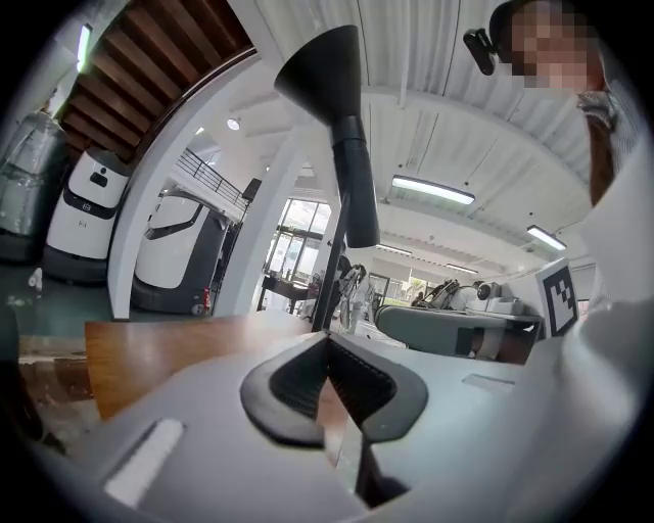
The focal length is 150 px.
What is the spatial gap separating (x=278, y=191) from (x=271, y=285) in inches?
42.50

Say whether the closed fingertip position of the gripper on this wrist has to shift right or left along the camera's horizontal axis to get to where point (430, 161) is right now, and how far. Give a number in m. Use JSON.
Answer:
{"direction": "right", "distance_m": 1.409}

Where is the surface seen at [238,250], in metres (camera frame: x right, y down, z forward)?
(-0.802, -0.076, 1.281)

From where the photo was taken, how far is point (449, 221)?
2.420 metres

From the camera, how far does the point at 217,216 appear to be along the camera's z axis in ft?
4.081

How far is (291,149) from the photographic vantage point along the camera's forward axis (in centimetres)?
138.8

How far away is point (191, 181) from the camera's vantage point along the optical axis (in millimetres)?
4342

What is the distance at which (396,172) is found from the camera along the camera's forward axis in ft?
6.918

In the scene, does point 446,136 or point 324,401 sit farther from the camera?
point 446,136

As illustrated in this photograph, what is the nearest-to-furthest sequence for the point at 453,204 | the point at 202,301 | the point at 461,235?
the point at 202,301, the point at 453,204, the point at 461,235

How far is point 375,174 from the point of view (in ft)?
7.680

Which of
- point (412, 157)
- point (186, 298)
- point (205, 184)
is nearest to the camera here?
point (186, 298)

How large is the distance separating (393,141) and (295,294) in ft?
7.512

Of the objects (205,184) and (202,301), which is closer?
(202,301)

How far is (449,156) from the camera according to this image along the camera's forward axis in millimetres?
1464

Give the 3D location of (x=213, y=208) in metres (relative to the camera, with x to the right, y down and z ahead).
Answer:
(-1.047, -0.462, 1.188)

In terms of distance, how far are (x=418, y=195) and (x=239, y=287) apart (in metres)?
3.092

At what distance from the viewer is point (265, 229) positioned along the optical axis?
1317mm

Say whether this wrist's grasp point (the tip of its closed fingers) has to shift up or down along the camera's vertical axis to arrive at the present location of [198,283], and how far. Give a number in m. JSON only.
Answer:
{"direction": "down", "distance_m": 0.176}

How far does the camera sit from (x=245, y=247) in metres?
1.267

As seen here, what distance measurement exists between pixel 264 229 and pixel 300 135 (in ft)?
3.732

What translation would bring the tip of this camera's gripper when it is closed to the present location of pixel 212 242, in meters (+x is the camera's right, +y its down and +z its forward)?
(-1.106, -0.212, 1.157)

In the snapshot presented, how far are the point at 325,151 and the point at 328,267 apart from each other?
252.8cm

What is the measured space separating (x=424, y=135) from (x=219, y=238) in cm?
255.4

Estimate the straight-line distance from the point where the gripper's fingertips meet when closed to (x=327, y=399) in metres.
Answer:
0.404

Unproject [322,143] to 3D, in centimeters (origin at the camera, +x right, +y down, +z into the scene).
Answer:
(-7.3, -168.2, 193.1)

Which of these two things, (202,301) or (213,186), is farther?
(213,186)
